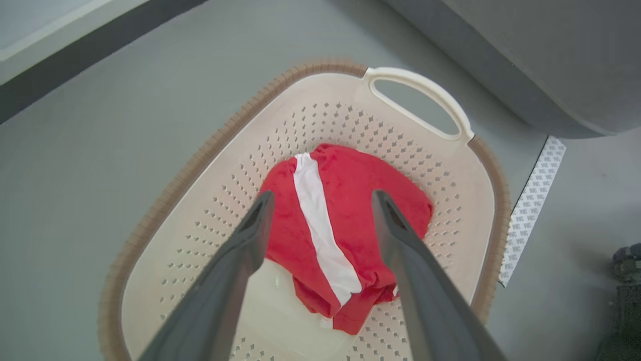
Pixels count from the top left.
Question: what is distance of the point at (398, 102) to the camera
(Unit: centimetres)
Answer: It's roughly 39cm from the lens.

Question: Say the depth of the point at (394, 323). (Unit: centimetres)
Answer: Estimated at 25cm.

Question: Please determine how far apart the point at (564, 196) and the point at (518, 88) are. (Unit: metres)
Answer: It comes to 0.20m.

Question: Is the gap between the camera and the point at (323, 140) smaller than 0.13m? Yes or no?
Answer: no

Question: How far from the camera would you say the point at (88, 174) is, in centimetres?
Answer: Depth: 30cm.

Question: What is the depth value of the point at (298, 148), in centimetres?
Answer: Roughly 29cm from the viewpoint.

